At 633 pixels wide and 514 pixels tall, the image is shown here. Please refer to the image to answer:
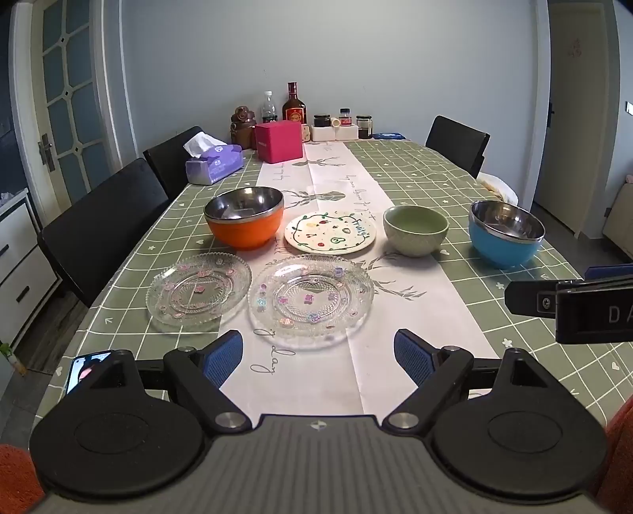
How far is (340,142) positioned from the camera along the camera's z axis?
1.090 meters

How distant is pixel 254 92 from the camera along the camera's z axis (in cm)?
106.5

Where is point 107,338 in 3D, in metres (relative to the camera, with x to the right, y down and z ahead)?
(-0.269, 0.096, 0.300)

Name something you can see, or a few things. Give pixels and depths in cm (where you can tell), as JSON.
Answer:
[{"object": "tissue pack", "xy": [213, 159], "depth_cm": 72.7}, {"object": "pink box", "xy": [277, 141], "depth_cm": 84.1}, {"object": "orange bowl", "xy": [245, 221], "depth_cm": 39.8}, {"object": "phone", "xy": [85, 369]}, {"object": "table", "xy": [435, 178], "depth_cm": 71.2}, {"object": "white patterned plate", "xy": [330, 231], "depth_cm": 48.3}]

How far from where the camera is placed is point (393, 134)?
1.155 m

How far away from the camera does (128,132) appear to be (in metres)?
1.084

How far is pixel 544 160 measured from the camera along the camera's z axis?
2.170 meters

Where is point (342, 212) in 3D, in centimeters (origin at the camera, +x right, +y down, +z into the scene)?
(4.3, -9.2, 52.6)

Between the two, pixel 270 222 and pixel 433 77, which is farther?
pixel 433 77

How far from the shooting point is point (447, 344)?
284 millimetres

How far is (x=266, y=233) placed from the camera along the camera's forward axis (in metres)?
0.432

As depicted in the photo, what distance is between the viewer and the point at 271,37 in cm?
93.4

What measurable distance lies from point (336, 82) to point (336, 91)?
0.045 m

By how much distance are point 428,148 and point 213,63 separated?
3.117 ft

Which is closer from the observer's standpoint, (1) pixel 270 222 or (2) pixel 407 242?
(2) pixel 407 242

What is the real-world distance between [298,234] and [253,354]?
0.238m

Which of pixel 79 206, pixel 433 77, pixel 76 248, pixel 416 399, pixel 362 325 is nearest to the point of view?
pixel 416 399

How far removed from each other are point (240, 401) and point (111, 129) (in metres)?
1.436
